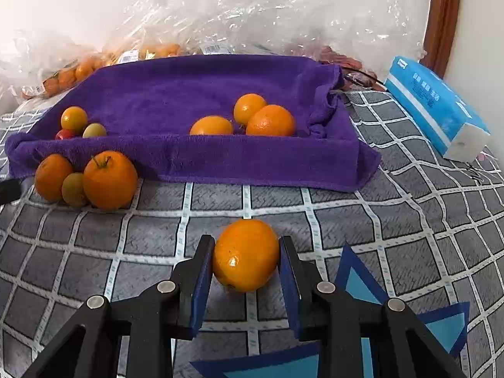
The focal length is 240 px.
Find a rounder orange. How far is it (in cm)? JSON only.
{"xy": [246, 252], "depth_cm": 10.1}
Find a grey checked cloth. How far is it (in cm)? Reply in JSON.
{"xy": [441, 232], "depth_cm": 13.4}
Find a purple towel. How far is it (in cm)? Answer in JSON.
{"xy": [148, 105], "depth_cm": 25.8}
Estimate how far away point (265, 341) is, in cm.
9.9
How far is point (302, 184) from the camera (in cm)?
16.6
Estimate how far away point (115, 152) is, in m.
0.151
